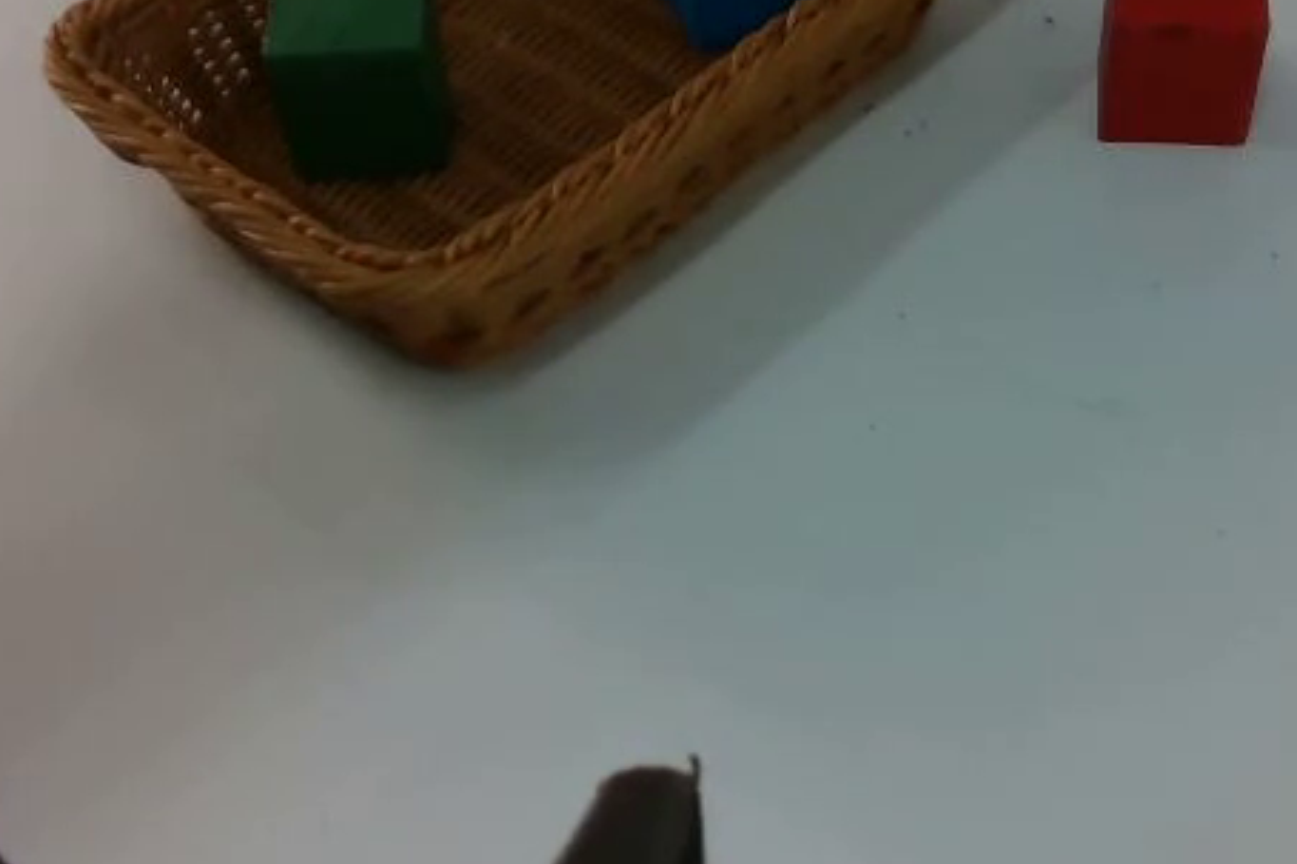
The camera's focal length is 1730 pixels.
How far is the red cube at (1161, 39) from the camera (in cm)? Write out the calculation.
Actual size ≈ 5.1 cm
Opposite edges: (1103, 37), (1268, 44)
Size in the image = √((1268 - 1103)² + (44 - 37)²) = 165 px
Distance from the camera = focal length × actual size / size in the image = 1730 × 5.1 / 165 = 53.5 cm
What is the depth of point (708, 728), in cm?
44.7
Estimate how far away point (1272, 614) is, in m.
0.463
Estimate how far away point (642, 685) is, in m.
0.456
